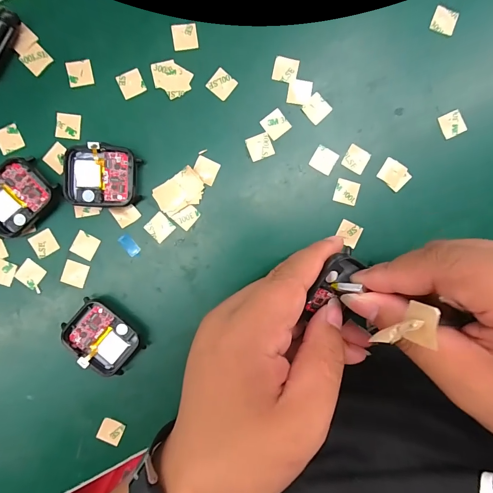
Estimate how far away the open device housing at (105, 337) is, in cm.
20.5
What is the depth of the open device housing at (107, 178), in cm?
20.1
